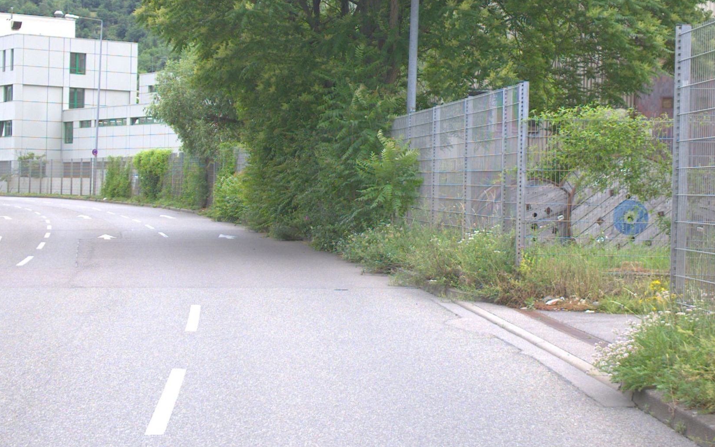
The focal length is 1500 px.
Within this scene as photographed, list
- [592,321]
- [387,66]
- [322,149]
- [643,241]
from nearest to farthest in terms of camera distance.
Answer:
[592,321] < [643,241] < [387,66] < [322,149]

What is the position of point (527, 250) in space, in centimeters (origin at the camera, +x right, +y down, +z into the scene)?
(206, 32, 1812)

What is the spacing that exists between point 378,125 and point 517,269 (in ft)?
34.4

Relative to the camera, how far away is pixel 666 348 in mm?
9907

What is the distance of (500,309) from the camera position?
17.9 metres

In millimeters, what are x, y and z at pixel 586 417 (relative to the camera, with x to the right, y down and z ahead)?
(1517, 1275, 9958)

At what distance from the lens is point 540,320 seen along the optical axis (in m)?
16.7

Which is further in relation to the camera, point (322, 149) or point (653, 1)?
point (322, 149)

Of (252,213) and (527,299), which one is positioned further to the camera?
(252,213)

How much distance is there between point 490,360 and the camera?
13.0m

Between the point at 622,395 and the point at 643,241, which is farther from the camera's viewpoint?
the point at 643,241

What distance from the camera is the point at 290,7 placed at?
2776cm

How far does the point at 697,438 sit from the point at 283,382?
3.73m

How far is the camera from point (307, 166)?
3551cm

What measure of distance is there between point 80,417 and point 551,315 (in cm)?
840

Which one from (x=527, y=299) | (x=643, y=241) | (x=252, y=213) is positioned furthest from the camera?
(x=252, y=213)

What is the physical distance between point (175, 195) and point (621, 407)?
66384 mm

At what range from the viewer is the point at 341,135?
33342 millimetres

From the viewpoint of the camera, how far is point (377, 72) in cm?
2923

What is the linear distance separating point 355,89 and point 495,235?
16.3 meters

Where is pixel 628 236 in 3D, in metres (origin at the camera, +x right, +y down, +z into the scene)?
(3.81, 0.18, 21.11)

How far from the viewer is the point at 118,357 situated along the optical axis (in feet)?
43.1

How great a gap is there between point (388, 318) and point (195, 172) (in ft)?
177
